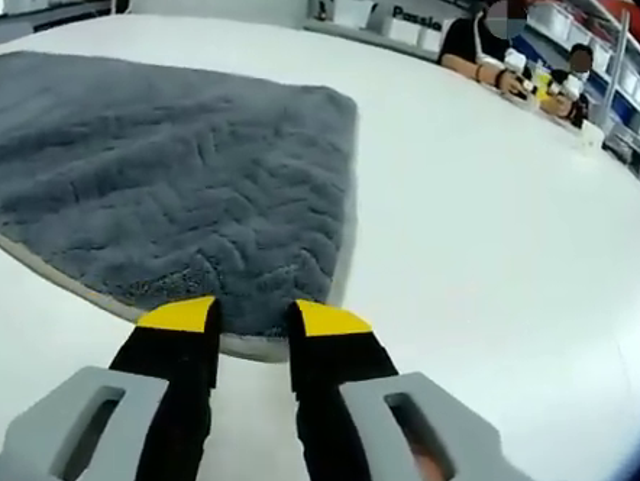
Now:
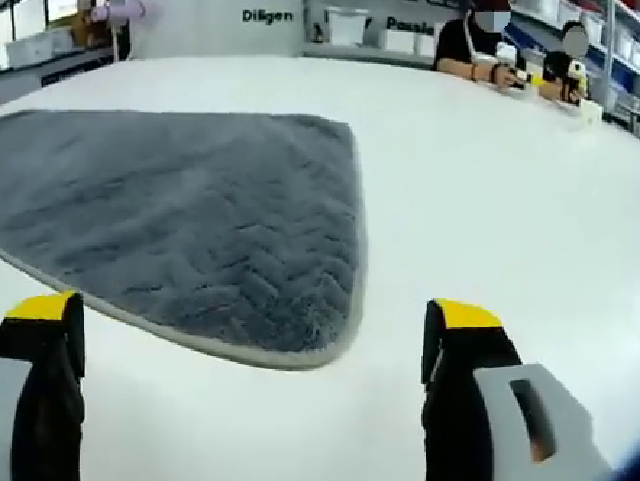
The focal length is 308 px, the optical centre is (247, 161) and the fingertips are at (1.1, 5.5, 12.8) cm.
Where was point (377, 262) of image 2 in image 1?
[366, 247]
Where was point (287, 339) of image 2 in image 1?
[247, 321]
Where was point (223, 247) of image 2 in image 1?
[186, 209]
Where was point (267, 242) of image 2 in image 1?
[237, 211]
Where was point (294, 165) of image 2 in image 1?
[284, 131]
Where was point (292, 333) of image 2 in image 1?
[254, 315]
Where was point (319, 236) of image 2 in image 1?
[300, 208]
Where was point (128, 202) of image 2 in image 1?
[92, 150]
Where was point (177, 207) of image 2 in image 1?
[145, 160]
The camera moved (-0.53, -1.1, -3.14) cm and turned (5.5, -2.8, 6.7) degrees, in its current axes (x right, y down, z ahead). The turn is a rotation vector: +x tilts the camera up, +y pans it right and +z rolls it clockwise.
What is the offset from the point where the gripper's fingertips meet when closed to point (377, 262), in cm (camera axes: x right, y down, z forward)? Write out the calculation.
Match in image 1: (366, 247)
Lens distortion: too large to triangulate
Depth ≈ 18.2 cm
Right of the camera ≈ 8.6 cm
Down from the camera ≈ 6.7 cm
From the fingertips = (right, down, depth) − fingertips = (8.6, 6.7, 18.2) − (1.1, 5.5, 12.8) = (7.5, 1.2, 5.4) cm
Is that point where the fingertips would close? no
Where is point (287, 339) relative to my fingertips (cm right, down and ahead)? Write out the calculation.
Match in image 1: (247, 321)
Lens distortion: too large to triangulate
Depth ≈ 13.8 cm
Right of the camera ≈ 2.1 cm
Down from the camera ≈ 9.2 cm
From the fingertips = (right, down, depth) − fingertips = (2.1, 9.2, 13.8) − (1.1, 5.5, 12.8) = (1.0, 3.7, 1.0) cm
Is that point where the fingertips would close? no
